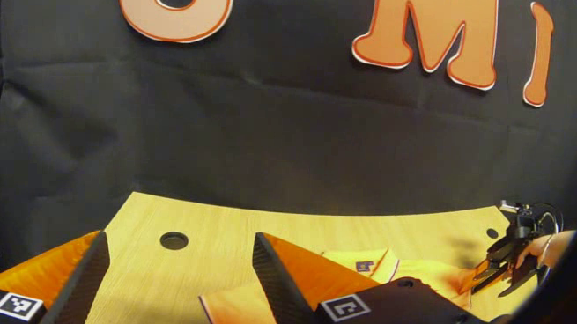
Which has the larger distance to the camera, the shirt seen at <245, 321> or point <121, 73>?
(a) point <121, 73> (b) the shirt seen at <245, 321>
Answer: (a) point <121, 73>
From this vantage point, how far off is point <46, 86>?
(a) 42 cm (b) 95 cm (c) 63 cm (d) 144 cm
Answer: (a) 42 cm
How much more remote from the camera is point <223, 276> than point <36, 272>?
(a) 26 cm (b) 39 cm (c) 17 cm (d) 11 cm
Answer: (b) 39 cm
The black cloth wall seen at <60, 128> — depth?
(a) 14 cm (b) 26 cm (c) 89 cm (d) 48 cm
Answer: (d) 48 cm
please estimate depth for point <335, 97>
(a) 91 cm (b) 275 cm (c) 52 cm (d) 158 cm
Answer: (c) 52 cm
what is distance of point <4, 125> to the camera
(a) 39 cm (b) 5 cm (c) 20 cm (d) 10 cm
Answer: (a) 39 cm
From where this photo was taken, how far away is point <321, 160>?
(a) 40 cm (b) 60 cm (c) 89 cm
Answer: (b) 60 cm
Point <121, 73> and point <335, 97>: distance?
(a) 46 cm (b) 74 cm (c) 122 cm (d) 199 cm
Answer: (a) 46 cm
